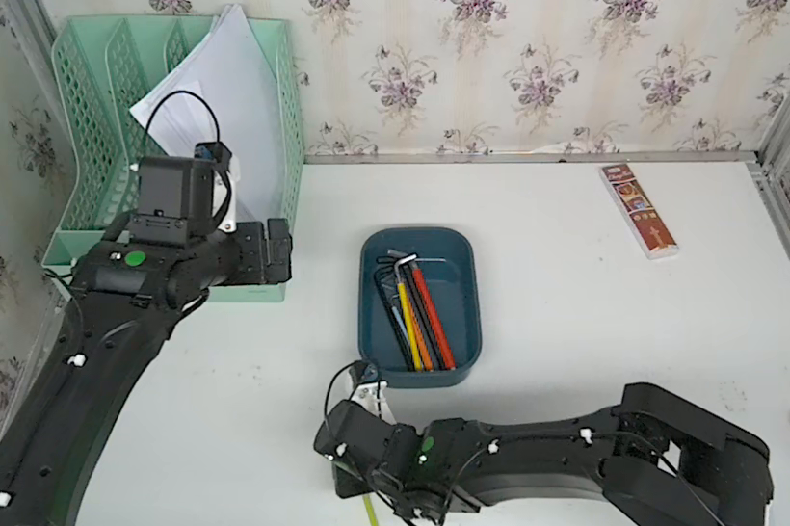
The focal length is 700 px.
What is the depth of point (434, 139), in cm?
125.0
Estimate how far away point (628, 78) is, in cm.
117.1
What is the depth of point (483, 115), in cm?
121.4
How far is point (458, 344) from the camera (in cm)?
98.3
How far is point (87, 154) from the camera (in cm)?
110.3
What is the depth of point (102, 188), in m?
1.154
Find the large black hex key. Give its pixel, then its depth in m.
(386, 281), 1.064 m
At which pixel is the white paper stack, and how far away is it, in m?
(224, 89), 0.949 m
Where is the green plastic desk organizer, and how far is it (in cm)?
(105, 66), 99.9 cm
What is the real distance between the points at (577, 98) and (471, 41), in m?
0.219
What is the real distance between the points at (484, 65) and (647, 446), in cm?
74.6
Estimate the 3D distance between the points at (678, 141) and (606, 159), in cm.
13.5
